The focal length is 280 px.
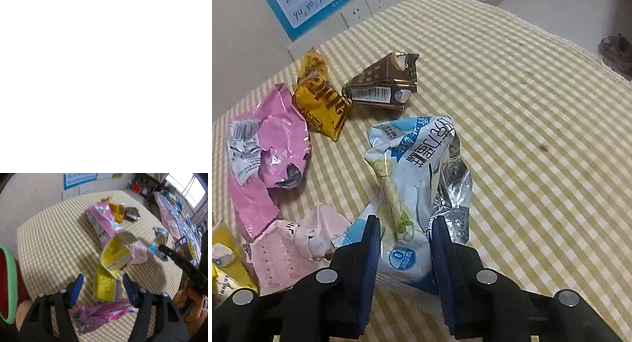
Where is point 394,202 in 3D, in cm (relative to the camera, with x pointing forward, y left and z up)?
(12.4, 1.2, -1.5)

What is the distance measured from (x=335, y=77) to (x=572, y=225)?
10.90 inches

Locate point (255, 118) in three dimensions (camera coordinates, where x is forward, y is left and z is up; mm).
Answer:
(206, 146, 45)

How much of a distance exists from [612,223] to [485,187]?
0.293ft

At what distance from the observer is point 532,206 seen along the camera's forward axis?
0.532ft

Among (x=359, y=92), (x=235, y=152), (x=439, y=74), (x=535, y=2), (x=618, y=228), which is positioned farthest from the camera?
(x=535, y=2)

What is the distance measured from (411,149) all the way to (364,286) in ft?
0.25

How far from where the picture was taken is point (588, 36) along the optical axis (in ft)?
3.04

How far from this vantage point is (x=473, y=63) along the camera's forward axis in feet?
0.81

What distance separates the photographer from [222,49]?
419 millimetres

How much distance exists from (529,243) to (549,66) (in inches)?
6.56

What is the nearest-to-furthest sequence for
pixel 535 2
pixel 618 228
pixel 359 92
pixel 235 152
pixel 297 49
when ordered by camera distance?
pixel 618 228
pixel 235 152
pixel 359 92
pixel 297 49
pixel 535 2

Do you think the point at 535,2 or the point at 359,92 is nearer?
the point at 359,92

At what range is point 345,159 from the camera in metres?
0.22

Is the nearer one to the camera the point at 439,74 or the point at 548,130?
the point at 548,130

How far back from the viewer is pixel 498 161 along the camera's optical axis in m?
0.18

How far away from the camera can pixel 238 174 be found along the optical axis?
0.561 feet

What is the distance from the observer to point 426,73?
0.26 m

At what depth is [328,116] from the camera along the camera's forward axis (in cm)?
23.4

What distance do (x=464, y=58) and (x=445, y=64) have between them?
2.1cm

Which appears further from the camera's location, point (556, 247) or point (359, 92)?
point (359, 92)

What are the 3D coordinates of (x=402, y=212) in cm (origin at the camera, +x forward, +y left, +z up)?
(12.4, 0.8, -1.9)

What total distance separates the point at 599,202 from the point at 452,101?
142mm
